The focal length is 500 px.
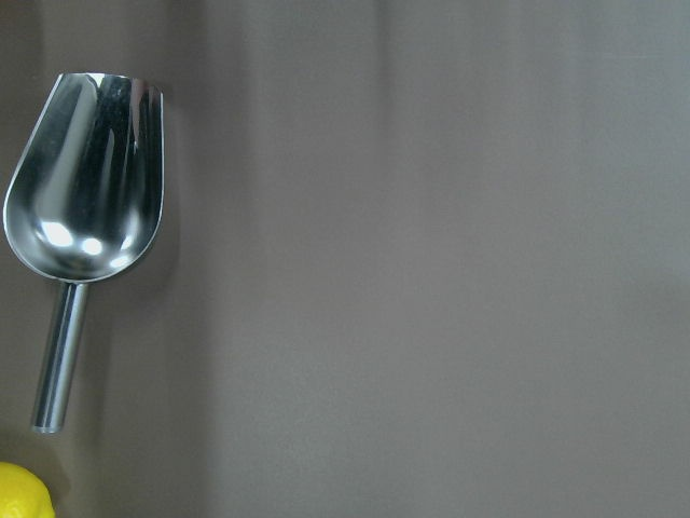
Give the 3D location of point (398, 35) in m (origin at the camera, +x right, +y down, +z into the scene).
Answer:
(0.038, -0.163, 0.366)

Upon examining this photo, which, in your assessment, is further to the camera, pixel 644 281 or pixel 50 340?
pixel 644 281

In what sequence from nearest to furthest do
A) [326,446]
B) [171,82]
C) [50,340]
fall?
1. [50,340]
2. [171,82]
3. [326,446]

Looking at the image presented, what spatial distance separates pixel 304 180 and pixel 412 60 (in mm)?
119

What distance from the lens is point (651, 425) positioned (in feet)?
1.30

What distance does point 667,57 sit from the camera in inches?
14.99

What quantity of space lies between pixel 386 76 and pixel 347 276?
151mm

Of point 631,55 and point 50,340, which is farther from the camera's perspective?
point 631,55

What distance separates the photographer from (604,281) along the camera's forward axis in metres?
0.39

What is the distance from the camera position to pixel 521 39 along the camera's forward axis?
1.221ft

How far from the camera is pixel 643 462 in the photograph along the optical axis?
399mm

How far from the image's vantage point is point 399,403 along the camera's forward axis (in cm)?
38.2

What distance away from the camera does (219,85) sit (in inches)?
14.14

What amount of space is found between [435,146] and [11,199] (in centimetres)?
28.8

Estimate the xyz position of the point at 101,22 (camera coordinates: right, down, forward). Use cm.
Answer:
(-17.3, -16.6, 35.1)

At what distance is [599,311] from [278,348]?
25.0 cm

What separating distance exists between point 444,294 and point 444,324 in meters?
0.02

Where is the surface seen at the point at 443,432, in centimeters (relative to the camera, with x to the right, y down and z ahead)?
(7.5, 13.5, 38.6)

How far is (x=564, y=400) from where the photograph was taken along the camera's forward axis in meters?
0.39

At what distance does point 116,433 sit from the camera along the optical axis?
1.210 ft

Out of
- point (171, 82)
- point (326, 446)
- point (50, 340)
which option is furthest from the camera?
point (326, 446)

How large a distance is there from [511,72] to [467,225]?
11.8cm
